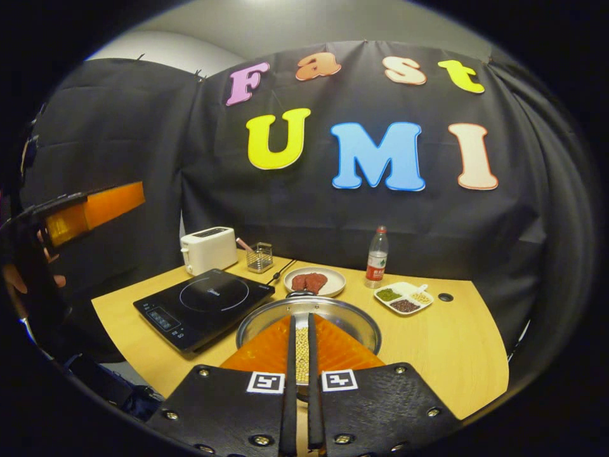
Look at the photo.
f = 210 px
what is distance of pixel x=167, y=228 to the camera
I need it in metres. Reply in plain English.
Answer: That's 0.996 metres.
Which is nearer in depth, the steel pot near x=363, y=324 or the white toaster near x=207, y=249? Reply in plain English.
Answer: The steel pot, I think.
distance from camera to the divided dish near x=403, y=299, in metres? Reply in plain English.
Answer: Estimated at 0.517 metres.
